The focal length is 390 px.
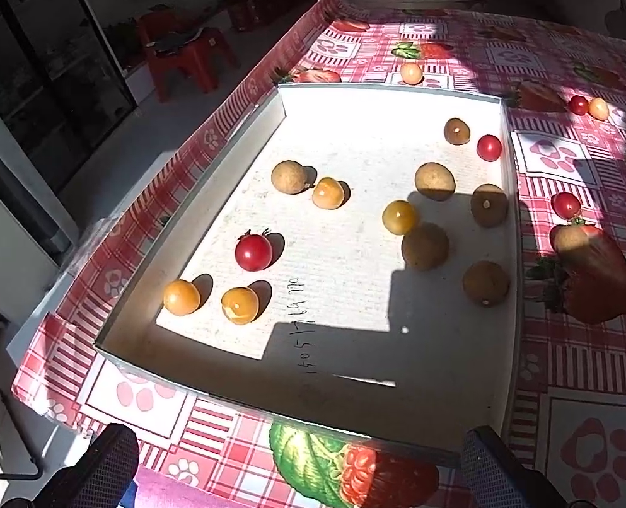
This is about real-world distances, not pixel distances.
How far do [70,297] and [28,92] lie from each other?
5.774 ft

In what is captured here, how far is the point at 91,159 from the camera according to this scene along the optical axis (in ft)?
5.679

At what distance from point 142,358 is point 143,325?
0.022m

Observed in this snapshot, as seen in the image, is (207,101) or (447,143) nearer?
(447,143)

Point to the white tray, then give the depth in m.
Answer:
(427,427), 0.161 m

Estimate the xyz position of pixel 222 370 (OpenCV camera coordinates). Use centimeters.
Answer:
(-4.8, 6.2, 19.7)

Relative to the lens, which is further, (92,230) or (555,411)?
(92,230)

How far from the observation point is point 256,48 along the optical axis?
2.374 m

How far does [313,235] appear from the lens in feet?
0.830

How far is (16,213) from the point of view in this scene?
1.059 meters

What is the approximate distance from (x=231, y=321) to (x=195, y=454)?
7.8 cm

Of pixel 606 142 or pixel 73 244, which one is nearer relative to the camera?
pixel 606 142

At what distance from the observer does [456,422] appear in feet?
0.524

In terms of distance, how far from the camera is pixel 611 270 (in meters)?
0.199

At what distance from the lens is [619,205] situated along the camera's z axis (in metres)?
0.234

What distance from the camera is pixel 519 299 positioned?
166 mm

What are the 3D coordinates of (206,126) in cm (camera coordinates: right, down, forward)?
(-8.7, -10.9, 30.7)

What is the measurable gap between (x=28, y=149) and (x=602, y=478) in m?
1.951
